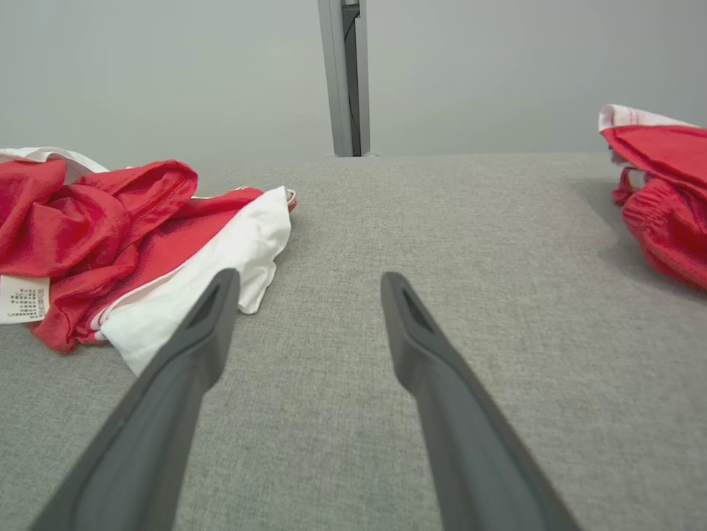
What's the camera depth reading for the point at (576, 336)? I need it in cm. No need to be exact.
19 centimeters
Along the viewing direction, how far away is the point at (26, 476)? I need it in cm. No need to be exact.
15 centimeters
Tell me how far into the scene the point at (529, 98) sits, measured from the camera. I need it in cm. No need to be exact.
60 centimeters
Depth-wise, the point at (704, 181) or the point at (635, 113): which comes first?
The point at (704, 181)
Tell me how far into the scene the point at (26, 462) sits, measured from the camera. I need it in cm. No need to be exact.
15 centimeters
